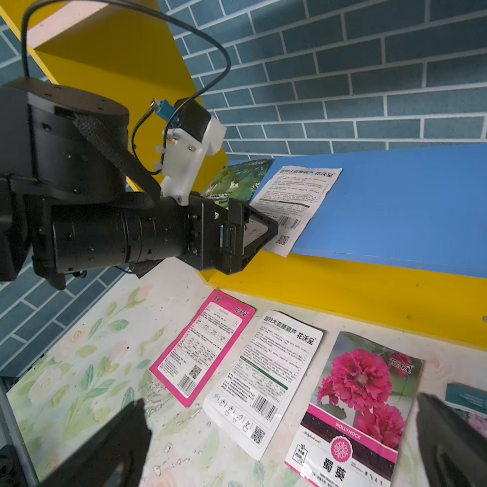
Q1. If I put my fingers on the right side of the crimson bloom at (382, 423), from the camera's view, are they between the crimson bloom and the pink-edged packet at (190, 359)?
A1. No

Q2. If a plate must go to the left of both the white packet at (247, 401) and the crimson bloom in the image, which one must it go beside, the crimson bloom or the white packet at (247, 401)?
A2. The white packet

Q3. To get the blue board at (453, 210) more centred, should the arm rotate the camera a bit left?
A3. No

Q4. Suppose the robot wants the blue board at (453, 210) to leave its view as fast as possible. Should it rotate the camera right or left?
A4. Left

